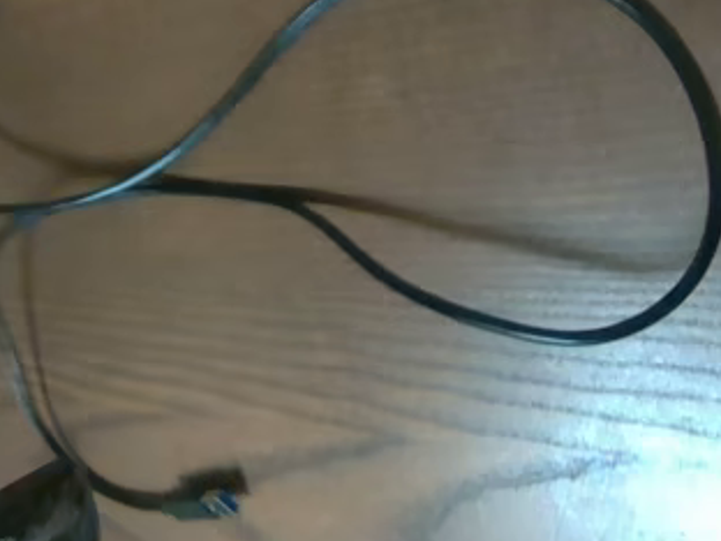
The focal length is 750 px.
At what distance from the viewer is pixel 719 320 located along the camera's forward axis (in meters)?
0.205

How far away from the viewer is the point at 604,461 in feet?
0.766

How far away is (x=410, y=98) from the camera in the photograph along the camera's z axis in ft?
0.804

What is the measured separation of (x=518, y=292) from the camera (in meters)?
0.238

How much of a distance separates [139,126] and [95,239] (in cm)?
5.8

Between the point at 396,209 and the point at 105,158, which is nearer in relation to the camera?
the point at 396,209

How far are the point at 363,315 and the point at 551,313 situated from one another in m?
0.071

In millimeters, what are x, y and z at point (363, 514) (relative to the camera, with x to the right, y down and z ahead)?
(2, 94, 291)

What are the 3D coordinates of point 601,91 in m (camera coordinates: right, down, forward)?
(0.071, -0.052, 0.211)

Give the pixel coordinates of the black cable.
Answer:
[717,172]

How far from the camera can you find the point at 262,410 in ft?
1.012

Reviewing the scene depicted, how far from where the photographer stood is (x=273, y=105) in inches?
10.81

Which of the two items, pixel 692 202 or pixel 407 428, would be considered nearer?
pixel 692 202

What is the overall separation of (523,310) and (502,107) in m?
0.065

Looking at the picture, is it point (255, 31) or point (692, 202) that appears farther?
point (255, 31)

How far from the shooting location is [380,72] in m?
0.249

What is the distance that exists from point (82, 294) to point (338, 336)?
13.8 cm

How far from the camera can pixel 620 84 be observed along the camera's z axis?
0.208 meters
